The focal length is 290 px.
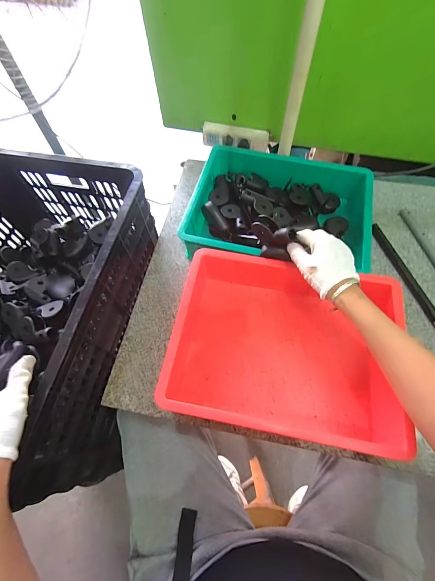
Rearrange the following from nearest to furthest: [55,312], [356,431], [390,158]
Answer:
1. [356,431]
2. [55,312]
3. [390,158]

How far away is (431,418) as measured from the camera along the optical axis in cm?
31.3

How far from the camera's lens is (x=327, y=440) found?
382 millimetres

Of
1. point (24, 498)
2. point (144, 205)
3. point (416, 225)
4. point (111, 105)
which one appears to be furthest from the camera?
point (111, 105)

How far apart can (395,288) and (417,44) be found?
0.484 metres

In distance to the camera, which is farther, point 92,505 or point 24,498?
point 92,505

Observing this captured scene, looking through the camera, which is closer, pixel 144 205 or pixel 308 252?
pixel 308 252

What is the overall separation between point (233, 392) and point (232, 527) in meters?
0.216

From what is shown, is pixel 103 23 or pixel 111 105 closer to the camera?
pixel 103 23

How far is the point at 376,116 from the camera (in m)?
0.663

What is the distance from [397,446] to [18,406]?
451 mm

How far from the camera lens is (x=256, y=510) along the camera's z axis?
57.0 centimetres

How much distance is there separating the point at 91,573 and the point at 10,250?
1.098 metres

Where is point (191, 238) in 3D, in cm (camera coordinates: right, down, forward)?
(-4.7, -9.5, 52.5)

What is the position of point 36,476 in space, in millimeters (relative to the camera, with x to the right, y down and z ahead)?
(-232, 238, 368)

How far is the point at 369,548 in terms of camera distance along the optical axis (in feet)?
1.402

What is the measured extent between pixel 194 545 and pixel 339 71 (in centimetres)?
89.7

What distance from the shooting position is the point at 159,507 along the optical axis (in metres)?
0.465

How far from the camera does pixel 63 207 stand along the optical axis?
639mm

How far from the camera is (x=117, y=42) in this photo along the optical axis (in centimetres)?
79.7

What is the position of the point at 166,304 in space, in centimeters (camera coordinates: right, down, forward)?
(-9.7, 2.6, 55.0)

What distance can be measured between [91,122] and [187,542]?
1073 millimetres

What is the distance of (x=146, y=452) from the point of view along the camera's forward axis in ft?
1.651
